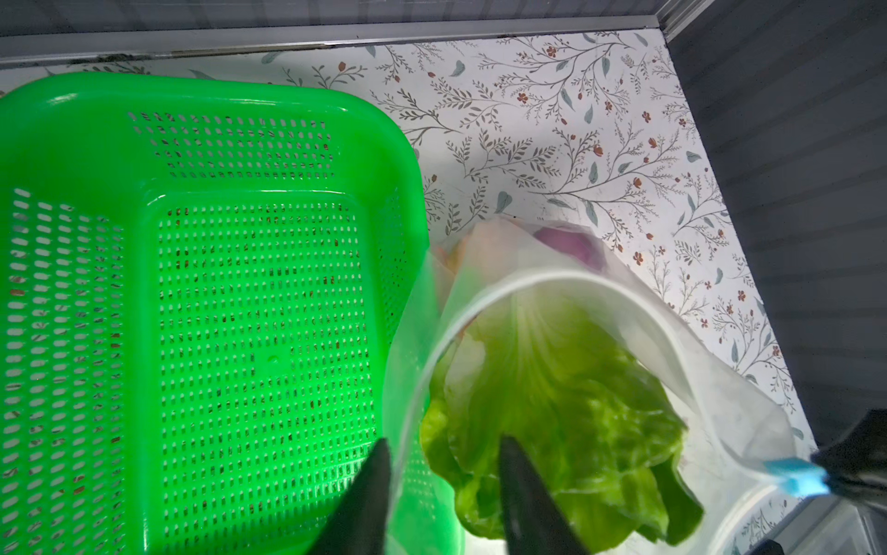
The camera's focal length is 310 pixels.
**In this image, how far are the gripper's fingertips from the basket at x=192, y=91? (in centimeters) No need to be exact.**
27

